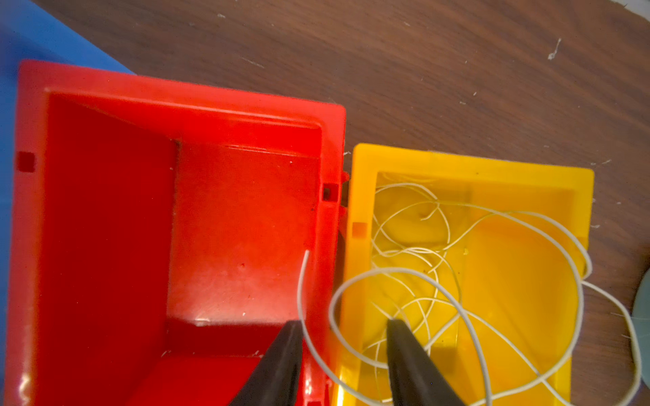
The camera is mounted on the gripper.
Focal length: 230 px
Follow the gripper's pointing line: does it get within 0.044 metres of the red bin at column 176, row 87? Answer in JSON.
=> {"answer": false}
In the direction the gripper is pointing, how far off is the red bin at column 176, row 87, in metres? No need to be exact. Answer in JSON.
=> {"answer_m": 0.04}
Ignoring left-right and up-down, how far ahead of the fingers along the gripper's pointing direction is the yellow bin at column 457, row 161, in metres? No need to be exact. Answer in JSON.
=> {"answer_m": 0.05}
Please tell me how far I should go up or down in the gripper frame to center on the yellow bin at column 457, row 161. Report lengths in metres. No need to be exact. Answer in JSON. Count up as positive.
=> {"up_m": 0.05}
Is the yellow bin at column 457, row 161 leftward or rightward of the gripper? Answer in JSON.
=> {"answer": "right"}
